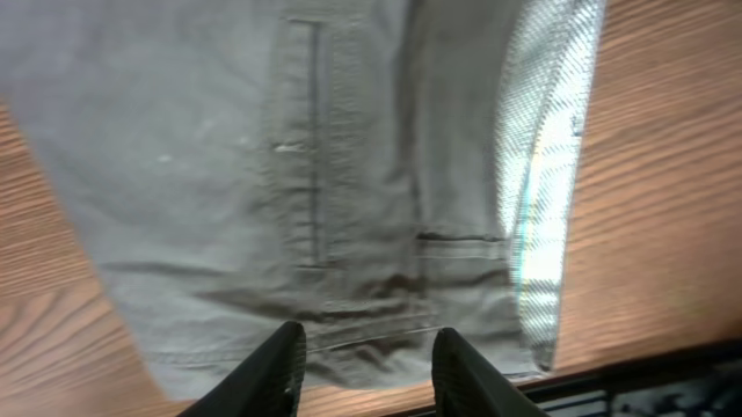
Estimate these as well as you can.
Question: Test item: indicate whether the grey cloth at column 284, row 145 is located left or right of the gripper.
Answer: left

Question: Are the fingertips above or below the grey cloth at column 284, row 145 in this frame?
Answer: below

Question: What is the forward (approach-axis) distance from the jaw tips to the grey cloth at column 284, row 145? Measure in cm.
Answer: 14.3

